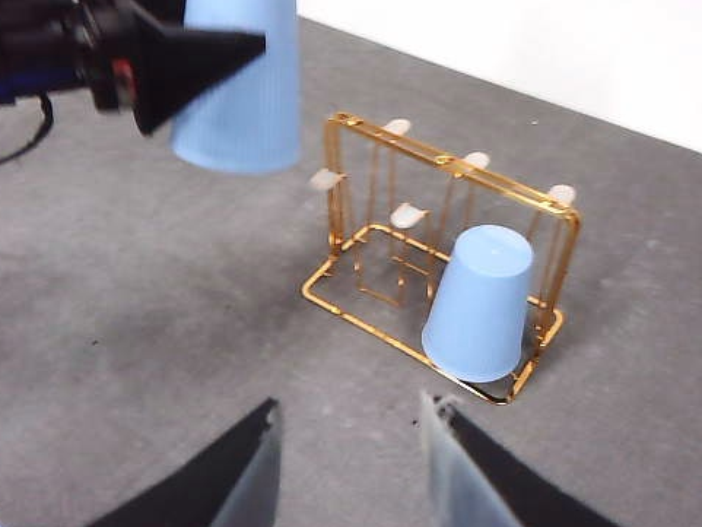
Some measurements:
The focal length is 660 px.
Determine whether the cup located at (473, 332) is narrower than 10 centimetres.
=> yes
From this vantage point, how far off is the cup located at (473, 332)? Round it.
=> 49 centimetres
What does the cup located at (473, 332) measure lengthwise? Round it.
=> 12 centimetres
